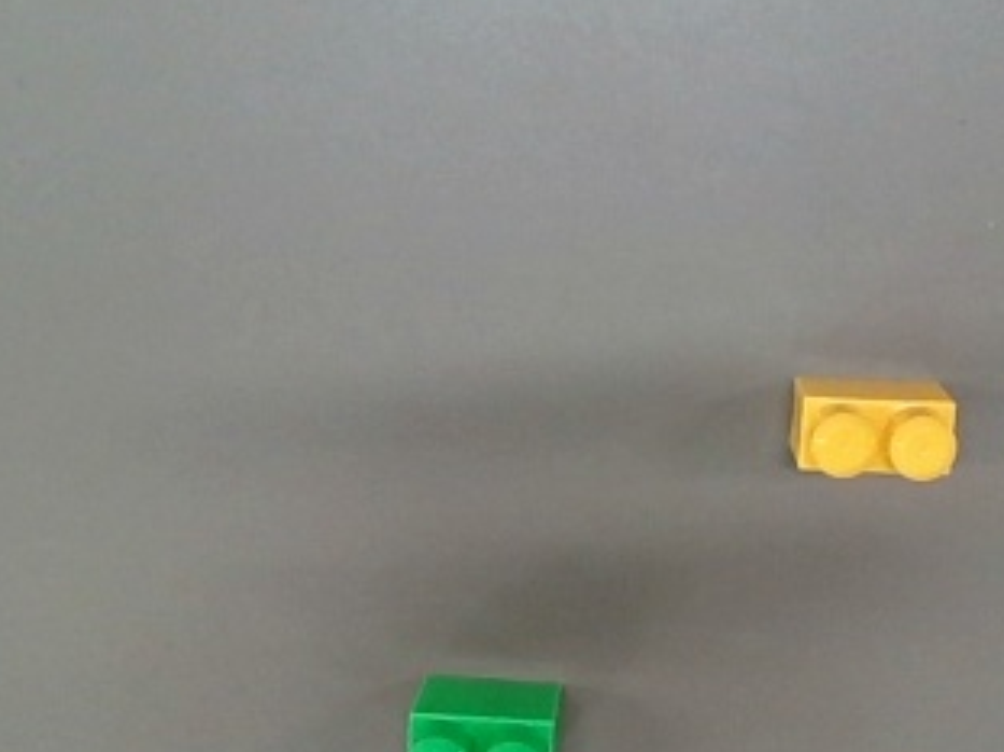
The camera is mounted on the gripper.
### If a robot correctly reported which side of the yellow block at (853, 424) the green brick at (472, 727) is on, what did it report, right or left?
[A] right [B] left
B

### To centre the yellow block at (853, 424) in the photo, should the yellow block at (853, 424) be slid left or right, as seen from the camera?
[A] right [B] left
B

